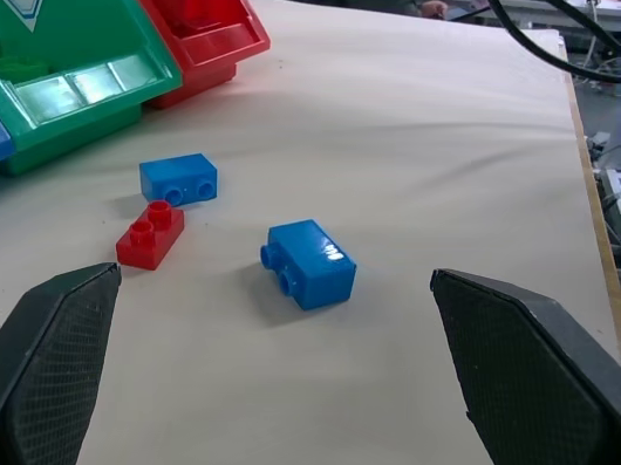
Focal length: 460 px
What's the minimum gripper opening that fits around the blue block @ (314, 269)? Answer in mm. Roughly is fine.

Roughly 26 mm.

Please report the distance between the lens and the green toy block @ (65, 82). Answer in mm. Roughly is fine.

Roughly 222 mm.

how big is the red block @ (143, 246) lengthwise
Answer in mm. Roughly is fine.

Roughly 29 mm.

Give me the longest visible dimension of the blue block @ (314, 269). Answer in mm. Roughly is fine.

Roughly 38 mm.

